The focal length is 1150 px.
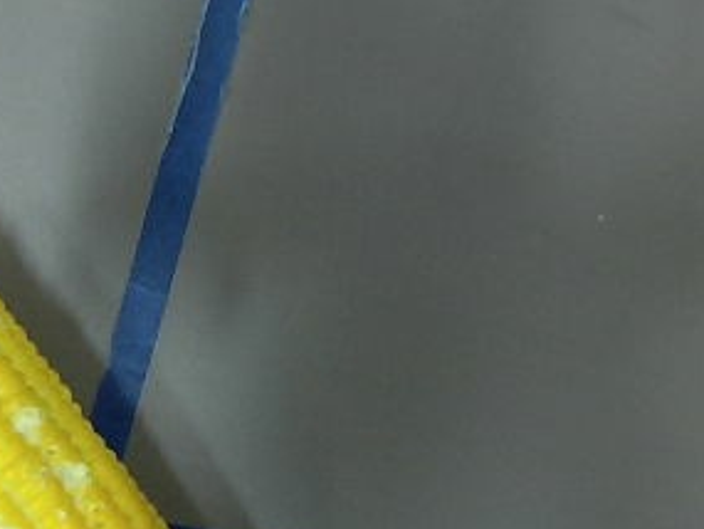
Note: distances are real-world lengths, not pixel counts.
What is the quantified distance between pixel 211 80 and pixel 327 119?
28mm

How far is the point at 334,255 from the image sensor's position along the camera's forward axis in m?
0.276

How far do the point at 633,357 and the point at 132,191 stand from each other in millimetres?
131

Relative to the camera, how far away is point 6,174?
0.263m

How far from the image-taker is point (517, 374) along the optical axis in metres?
0.287

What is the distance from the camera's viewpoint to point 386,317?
280mm

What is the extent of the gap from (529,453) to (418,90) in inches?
3.79

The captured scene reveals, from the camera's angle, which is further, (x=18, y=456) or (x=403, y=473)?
(x=403, y=473)

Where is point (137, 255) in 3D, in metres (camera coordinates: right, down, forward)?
(-0.050, -0.002, 0.270)

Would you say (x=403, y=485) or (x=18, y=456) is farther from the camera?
(x=403, y=485)

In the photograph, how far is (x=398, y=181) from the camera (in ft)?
0.905

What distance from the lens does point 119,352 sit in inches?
10.72

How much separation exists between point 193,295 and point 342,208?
0.041m

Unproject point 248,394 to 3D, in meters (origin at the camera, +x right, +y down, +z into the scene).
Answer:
(-0.025, 0.031, 0.279)

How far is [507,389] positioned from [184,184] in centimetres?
9.5

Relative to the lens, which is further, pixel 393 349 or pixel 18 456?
pixel 393 349

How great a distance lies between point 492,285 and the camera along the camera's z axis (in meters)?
0.283

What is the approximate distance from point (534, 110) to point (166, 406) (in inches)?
4.49

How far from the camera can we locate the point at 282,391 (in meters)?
0.280

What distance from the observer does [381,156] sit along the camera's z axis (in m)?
0.274

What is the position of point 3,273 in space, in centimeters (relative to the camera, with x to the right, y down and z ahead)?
(-7.9, 0.2, 26.6)
